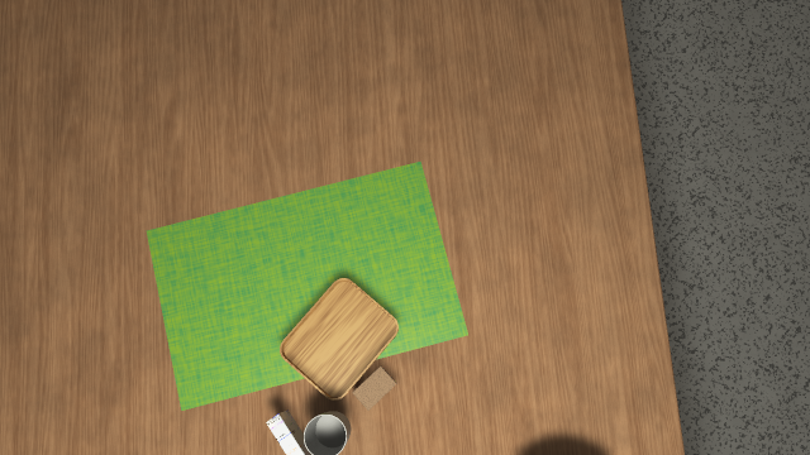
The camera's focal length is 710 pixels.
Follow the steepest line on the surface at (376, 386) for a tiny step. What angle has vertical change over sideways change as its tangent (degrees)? Approx. 0°
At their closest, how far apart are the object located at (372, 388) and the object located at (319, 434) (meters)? Approx. 0.028m
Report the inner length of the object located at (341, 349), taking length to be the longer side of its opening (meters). Approx. 0.133m
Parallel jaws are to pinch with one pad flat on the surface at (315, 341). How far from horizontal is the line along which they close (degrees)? Approx. 90°
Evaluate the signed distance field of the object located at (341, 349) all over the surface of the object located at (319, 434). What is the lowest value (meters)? Approx. 0.014m
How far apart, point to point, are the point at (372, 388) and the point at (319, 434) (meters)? Approx. 0.094m
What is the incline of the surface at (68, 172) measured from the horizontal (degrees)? Approx. 0°
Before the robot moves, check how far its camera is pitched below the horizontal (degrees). Approx. 79°
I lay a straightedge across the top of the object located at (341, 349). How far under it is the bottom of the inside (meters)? Approx. 0.020m
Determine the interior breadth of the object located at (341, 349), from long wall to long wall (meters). Approx. 0.106m
